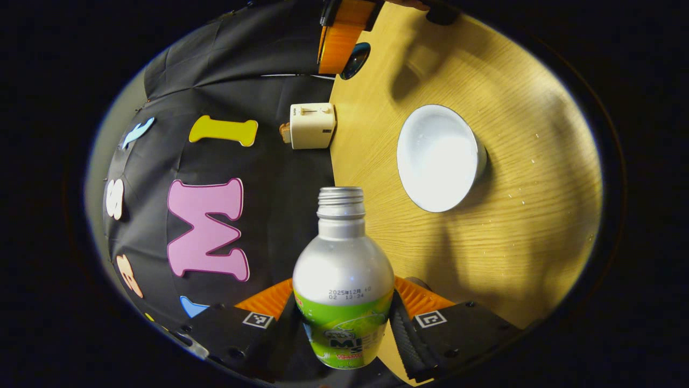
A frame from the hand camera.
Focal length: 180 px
The spot at pixel (348,95) lies at roughly 36.5 cm from the camera.
Of the spot at pixel (421,263) and the spot at pixel (245,166), the camera is closer to the spot at pixel (421,263).
The spot at pixel (360,116) sits 31.8 cm from the camera.
